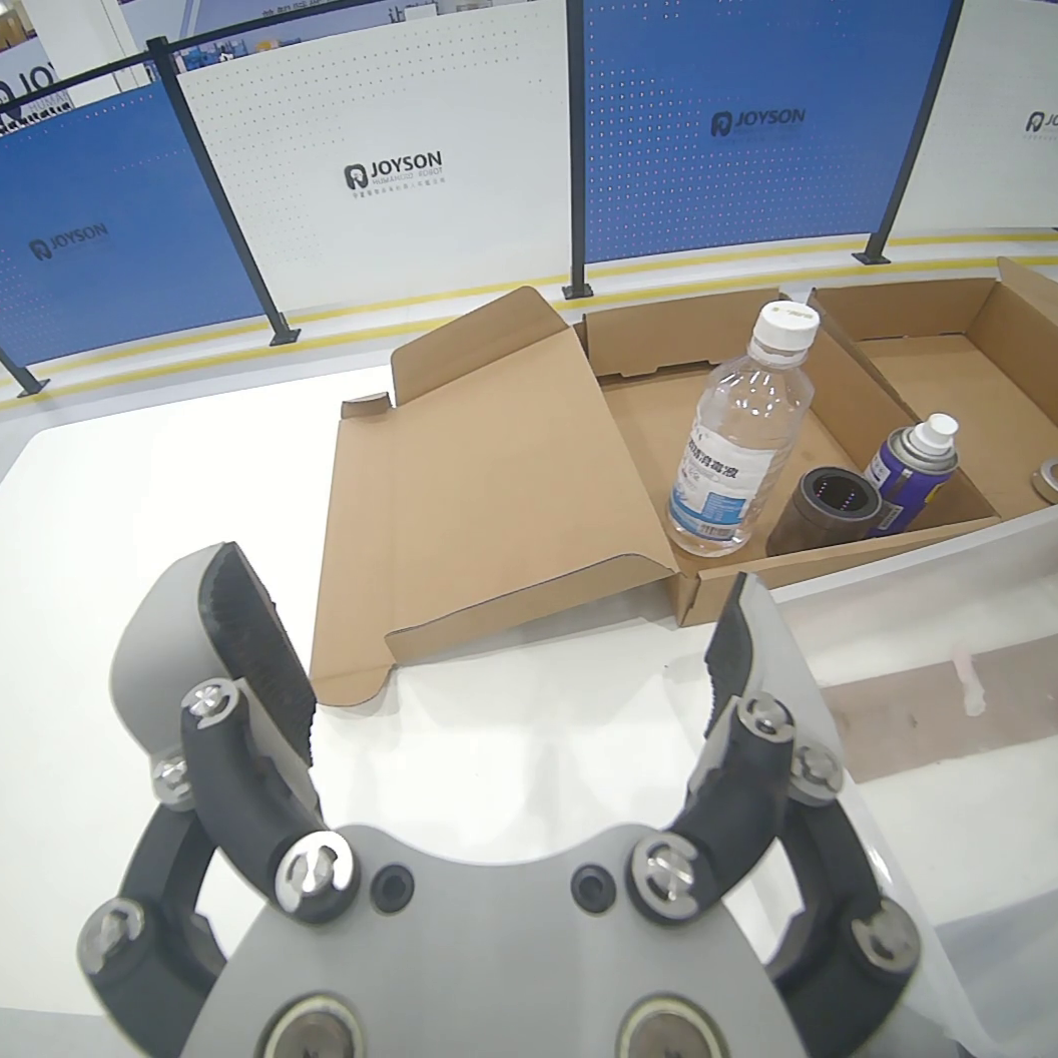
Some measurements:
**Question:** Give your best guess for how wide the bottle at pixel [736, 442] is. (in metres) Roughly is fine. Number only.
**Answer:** 0.06

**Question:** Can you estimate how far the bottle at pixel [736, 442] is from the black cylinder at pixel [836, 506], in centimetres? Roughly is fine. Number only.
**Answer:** 10

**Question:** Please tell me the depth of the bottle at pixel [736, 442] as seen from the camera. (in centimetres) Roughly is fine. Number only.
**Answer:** 29

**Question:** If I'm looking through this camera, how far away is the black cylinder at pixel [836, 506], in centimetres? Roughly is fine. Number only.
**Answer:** 33

